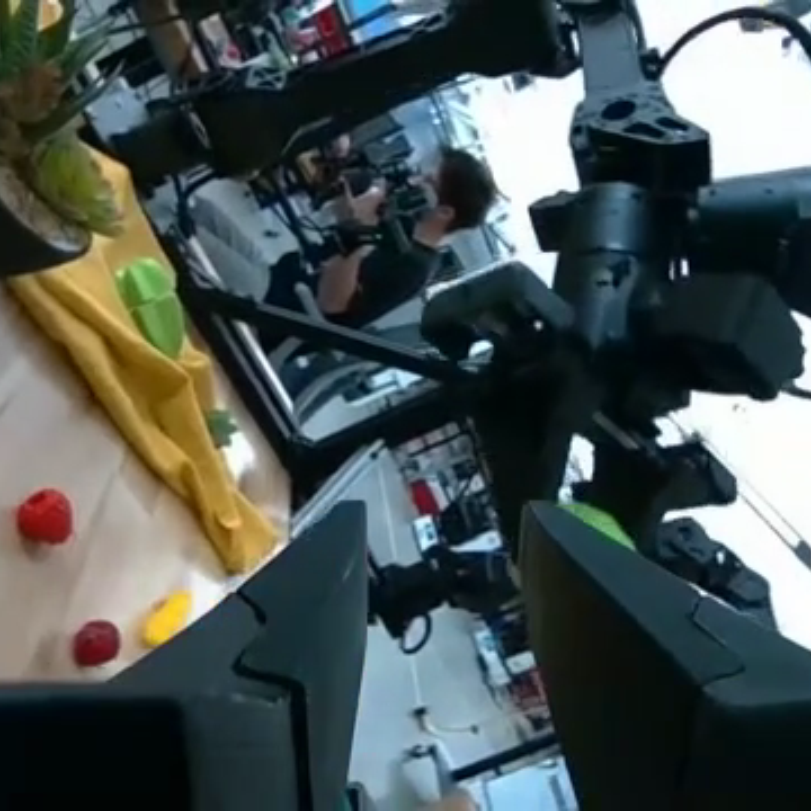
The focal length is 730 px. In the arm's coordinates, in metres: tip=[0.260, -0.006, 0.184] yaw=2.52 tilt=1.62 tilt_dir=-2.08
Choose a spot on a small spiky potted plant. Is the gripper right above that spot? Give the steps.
Small spiky potted plant: at (3, 194)
Going straight down, the gripper lands: left of the picture
Error right in the picture ≈ -0.145 m, after correcting for the viewing angle (in raw pixels, the point is right of the landing spot)
Error up in the picture ≈ 0.260 m
Picture right, in the arm's axes = (cos(yaw), sin(yaw)) = (cos(2.52), sin(2.52)) = (-0.813, 0.582)
Picture up, in the arm's axes = (-sin(yaw), cos(yaw)) = (-0.582, -0.813)
Move = error right × picture right + error up × picture up = -0.145 × (-0.813, 0.582) + 0.260 × (-0.582, -0.813) = (-0.033, -0.296) m
New position = tip + move = (0.260, -0.006) + (-0.033, -0.296) = (0.227, -0.302) m
Length of the move = √((-0.033)² + (-0.296)²) = 0.298 m
Lined up (within 0.02 m)? 0.298 ≥ 0.02, so no
